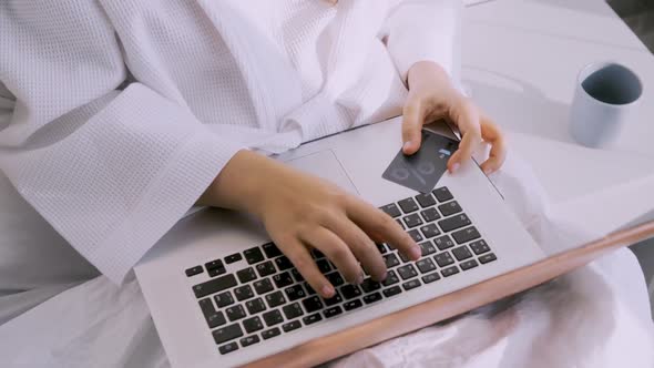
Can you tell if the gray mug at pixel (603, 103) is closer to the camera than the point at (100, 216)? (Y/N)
N

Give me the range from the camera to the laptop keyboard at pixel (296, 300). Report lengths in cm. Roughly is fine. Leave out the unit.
103

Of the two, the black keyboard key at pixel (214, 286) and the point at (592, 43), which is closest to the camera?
black keyboard key at pixel (214, 286)

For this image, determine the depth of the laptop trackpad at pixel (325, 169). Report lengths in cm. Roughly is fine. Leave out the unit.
115

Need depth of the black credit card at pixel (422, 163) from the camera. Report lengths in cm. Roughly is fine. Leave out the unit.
114

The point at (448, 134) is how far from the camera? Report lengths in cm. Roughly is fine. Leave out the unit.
118

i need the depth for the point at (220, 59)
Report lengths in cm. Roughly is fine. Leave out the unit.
115

